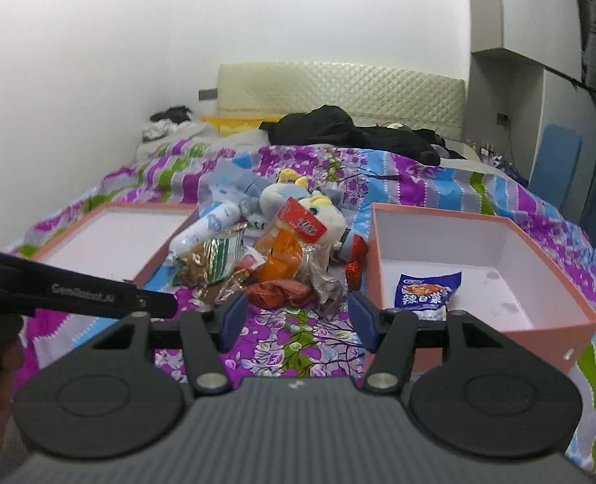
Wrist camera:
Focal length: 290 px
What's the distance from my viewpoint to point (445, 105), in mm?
~1720 mm.
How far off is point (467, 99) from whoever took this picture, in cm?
~168.3 cm.
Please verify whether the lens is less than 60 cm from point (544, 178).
No.
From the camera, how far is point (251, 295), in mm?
~438 mm.
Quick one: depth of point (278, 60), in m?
~1.835 m.
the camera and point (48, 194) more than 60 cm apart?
Yes.
